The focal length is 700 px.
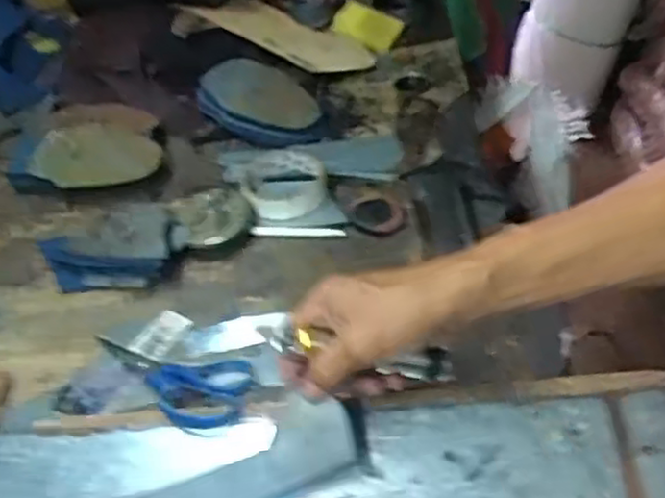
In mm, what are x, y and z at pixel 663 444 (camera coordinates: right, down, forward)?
(219, 129, 443)

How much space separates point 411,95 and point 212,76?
0.238 m

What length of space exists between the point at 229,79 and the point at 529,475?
0.591m

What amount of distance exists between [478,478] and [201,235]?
13.86 inches

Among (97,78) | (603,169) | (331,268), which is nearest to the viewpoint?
(331,268)

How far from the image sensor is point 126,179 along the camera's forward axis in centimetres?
77.6

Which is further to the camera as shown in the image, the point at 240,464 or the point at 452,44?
the point at 452,44

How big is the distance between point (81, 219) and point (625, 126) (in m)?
1.654

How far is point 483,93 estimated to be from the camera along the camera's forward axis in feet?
3.380

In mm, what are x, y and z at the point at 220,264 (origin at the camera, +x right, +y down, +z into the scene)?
(-106, 15, 669)

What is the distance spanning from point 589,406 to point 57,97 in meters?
0.737

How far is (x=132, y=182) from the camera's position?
0.776m

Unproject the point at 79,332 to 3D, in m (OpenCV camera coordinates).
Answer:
(-0.226, 0.075, 0.639)

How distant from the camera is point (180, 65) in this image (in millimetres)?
879

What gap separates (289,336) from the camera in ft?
1.516

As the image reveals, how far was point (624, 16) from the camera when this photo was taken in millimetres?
2336

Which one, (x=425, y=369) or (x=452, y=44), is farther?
(x=452, y=44)

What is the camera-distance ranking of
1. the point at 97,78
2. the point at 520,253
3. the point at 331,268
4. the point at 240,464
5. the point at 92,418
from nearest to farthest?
the point at 520,253 < the point at 240,464 < the point at 92,418 < the point at 331,268 < the point at 97,78

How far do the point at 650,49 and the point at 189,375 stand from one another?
66.34 inches

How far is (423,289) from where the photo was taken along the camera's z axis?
421mm

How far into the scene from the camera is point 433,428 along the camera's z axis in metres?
0.483

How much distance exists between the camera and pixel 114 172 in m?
0.776
